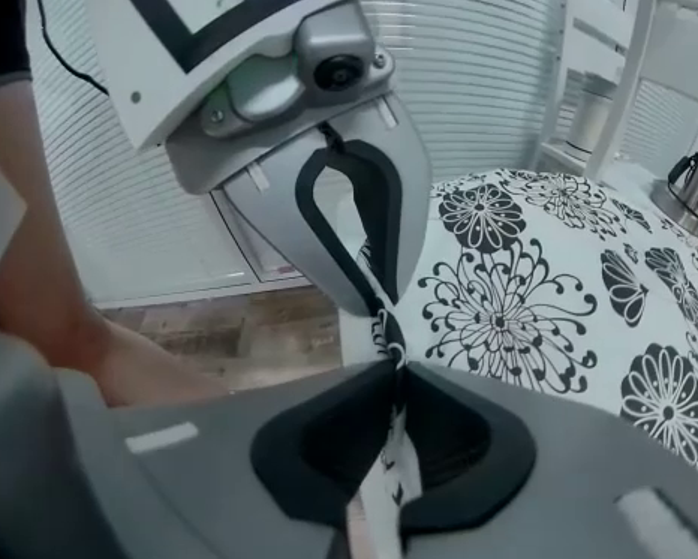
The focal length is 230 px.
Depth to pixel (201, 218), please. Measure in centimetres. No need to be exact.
About 57 cm
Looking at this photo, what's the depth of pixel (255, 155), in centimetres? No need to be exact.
About 9 cm
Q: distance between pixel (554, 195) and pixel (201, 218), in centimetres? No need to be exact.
About 74 cm
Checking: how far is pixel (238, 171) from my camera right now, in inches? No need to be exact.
About 4 in
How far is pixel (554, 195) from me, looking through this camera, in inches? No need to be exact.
About 6 in
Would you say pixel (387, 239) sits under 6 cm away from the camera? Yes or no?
No
